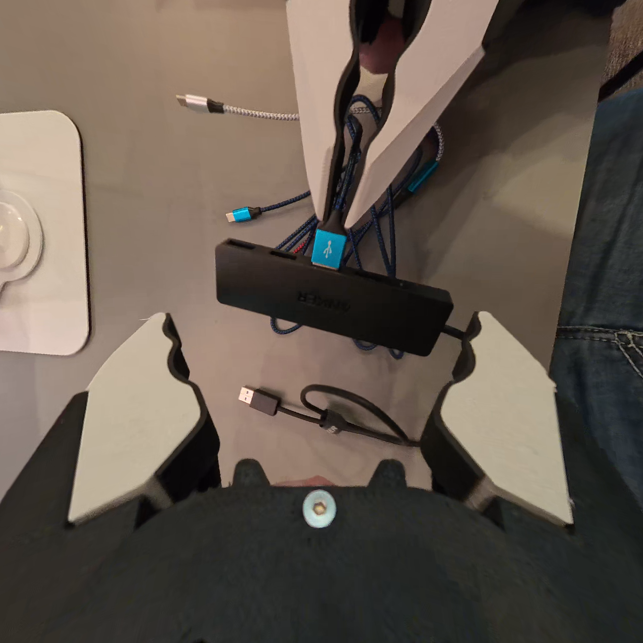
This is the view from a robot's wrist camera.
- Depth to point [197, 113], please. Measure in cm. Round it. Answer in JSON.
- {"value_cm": 23}
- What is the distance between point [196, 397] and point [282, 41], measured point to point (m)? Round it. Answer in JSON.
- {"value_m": 0.28}
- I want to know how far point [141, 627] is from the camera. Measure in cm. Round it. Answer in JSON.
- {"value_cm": 4}
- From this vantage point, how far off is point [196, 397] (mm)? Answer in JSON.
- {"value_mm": 75}
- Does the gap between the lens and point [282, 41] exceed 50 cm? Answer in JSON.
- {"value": false}
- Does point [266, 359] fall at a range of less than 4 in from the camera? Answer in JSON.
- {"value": false}
